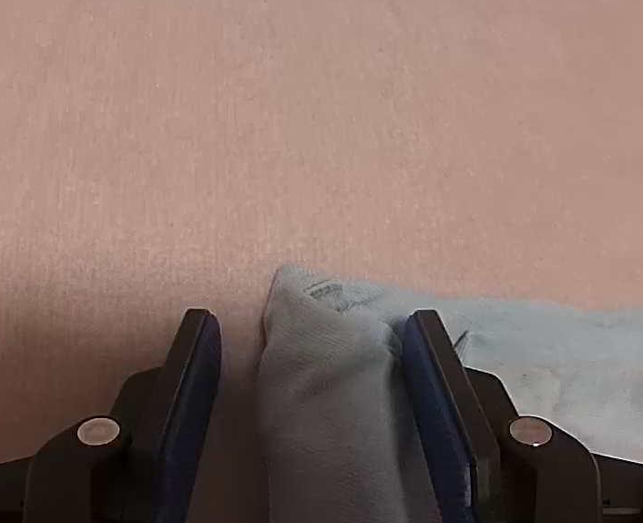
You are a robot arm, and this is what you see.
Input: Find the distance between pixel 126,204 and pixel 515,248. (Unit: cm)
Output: 11 centimeters
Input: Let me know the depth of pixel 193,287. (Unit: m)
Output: 0.13 meters
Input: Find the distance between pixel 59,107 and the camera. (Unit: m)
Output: 0.14 meters
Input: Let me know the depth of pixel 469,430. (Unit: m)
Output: 0.08 meters
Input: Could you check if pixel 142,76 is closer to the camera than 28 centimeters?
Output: Yes
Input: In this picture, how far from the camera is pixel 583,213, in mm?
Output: 174 millimeters
